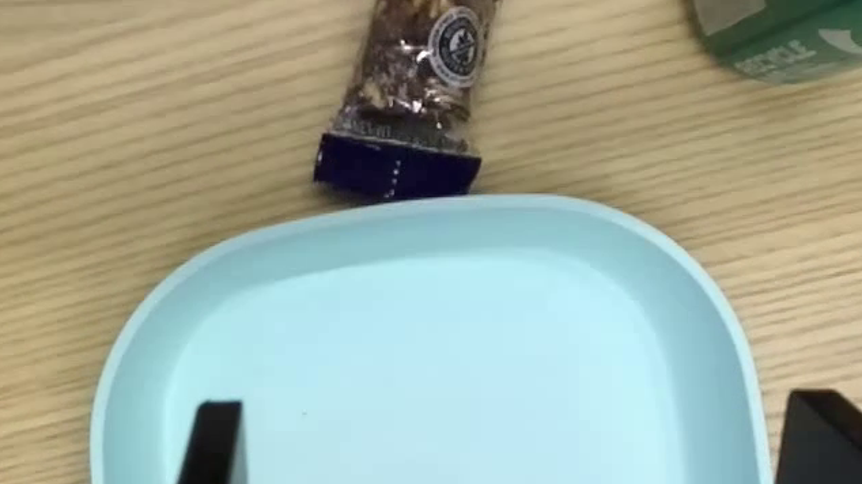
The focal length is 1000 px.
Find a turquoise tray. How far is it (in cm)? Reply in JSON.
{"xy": [477, 348], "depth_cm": 29.9}
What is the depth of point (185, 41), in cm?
29.2
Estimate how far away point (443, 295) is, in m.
0.296
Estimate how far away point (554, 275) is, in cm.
29.3
